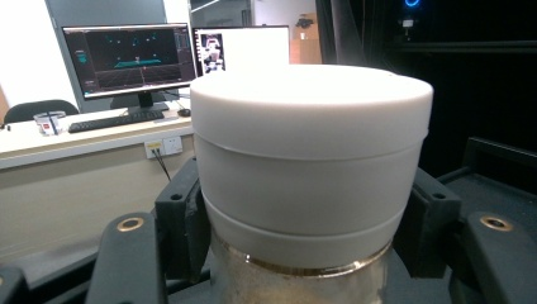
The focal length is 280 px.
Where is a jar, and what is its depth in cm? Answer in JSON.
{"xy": [310, 171], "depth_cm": 5.5}
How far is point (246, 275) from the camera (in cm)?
7.1
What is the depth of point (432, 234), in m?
0.073
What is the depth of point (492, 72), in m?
1.060
